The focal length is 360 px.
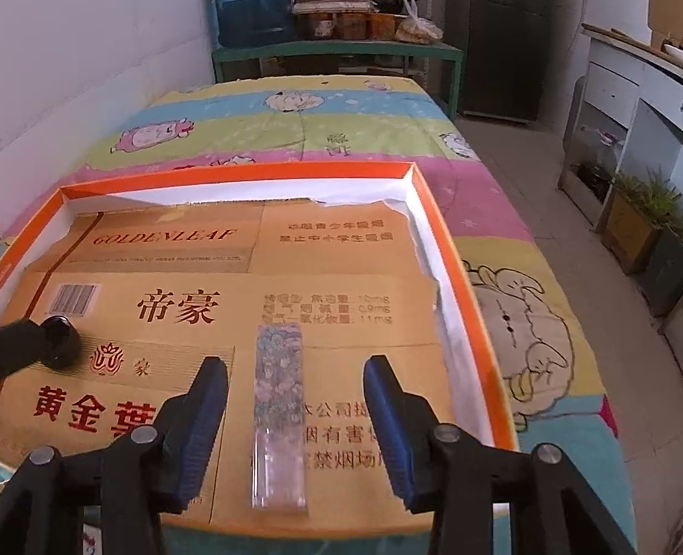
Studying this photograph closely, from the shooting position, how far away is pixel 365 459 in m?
0.134

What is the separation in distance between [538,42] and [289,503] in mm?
2490

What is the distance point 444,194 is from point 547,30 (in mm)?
2281

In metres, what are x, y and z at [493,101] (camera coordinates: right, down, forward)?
(0.981, -1.082, 1.903)

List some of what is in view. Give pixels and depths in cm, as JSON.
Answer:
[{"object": "patterned bar", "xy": [278, 407], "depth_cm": 12.9}, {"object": "orange tray", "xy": [453, 261], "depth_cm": 18.1}]

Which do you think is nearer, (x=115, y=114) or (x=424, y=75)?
(x=115, y=114)

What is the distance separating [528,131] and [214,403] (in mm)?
2422

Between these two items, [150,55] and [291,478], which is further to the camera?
[150,55]

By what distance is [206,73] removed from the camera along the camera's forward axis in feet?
2.913

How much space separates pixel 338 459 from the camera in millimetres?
134

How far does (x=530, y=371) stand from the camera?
166mm

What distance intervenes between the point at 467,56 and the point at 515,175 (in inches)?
33.38

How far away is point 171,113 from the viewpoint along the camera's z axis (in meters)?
0.466

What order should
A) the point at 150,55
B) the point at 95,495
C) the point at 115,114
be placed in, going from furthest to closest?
1. the point at 150,55
2. the point at 115,114
3. the point at 95,495

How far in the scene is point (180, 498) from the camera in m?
0.059

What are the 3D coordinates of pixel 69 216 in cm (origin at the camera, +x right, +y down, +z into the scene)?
(-23.9, -5.4, 24.7)

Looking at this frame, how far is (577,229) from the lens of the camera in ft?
3.874

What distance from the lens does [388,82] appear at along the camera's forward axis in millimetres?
571
